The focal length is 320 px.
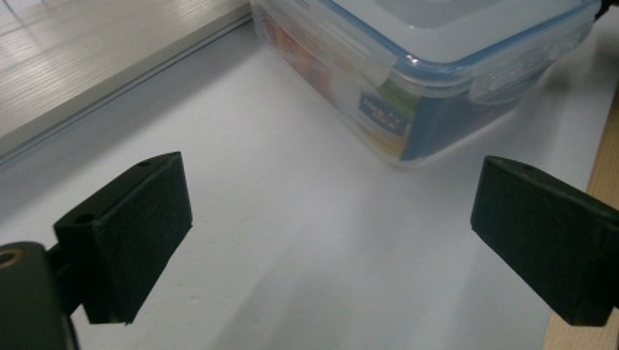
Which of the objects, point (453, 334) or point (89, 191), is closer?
point (453, 334)

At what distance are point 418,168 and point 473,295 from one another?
7.2 cm

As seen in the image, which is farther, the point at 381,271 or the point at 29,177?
the point at 29,177

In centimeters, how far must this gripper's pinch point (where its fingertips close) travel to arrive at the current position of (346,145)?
8.3

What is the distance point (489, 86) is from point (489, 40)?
0.070ft

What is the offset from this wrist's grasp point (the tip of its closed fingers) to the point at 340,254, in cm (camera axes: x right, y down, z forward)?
(0.5, 3.5, 3.6)

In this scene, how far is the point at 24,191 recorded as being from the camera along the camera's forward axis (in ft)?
0.553

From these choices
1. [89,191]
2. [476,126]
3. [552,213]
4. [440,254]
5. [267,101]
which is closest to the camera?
[552,213]

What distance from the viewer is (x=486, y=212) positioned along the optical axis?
0.296 ft

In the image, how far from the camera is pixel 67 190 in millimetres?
169

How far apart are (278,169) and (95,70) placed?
14.8cm

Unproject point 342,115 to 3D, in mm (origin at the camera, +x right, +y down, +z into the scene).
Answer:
(21, -38, 202)

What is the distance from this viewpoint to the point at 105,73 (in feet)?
0.687

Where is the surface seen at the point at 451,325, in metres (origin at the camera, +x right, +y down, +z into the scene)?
(0.058, 0.062, 0.129)

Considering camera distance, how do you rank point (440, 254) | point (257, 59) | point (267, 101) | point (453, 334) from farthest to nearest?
point (257, 59), point (267, 101), point (440, 254), point (453, 334)

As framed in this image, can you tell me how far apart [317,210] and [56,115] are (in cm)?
16.8

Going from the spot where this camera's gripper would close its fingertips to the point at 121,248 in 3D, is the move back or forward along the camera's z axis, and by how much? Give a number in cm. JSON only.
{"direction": "back", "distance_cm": 4.4}

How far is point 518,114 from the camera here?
0.690ft

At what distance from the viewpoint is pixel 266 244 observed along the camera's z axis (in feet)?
0.494

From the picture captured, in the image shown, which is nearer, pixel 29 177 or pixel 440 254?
pixel 440 254

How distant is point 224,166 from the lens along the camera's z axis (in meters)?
0.179

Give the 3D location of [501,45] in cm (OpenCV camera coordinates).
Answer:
(8.2, -5.5, 13.5)

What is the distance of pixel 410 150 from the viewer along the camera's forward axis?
6.59 inches

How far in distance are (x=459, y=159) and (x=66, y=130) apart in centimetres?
24.0

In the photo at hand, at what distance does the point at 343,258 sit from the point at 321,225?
20 millimetres

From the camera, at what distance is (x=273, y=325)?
12.8cm

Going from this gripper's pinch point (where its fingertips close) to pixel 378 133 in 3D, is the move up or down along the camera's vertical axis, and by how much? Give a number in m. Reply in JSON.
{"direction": "up", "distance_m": 0.025}
